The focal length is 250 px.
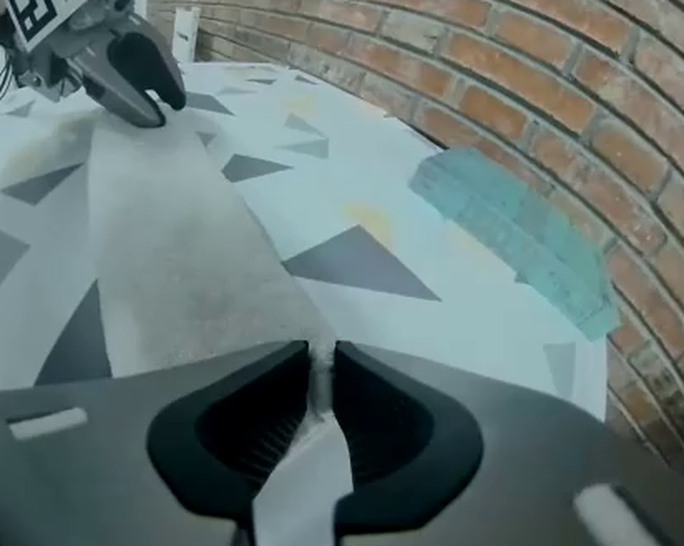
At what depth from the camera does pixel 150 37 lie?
13.0 cm

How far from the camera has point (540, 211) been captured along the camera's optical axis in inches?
9.85

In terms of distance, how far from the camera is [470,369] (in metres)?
0.141

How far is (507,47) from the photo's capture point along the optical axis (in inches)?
8.52

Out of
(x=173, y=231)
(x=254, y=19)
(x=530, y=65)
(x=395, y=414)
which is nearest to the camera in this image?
(x=395, y=414)

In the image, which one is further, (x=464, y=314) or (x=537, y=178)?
(x=537, y=178)

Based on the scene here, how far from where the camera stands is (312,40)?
1.268 ft

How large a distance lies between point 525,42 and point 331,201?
344 mm

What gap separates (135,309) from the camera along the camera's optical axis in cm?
10.4

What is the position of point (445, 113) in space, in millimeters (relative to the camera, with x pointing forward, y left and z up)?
(324, -168, 240)

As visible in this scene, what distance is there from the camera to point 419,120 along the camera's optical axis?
356mm

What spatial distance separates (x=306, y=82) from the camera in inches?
16.21

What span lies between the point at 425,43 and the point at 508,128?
185 mm

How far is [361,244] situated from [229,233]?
89mm

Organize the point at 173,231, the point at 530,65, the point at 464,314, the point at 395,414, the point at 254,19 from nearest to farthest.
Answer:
the point at 395,414 < the point at 173,231 < the point at 464,314 < the point at 530,65 < the point at 254,19

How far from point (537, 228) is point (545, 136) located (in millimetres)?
158

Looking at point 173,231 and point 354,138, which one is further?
point 354,138

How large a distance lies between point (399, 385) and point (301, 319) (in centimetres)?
6.9

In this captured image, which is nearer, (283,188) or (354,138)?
(283,188)

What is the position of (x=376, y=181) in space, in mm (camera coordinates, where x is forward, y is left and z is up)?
(237, -35, 90)

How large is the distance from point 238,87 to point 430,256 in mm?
387

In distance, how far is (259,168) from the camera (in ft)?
0.639

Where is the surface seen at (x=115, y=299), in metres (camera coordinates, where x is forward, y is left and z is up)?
(0.102, 0.116, -0.019)
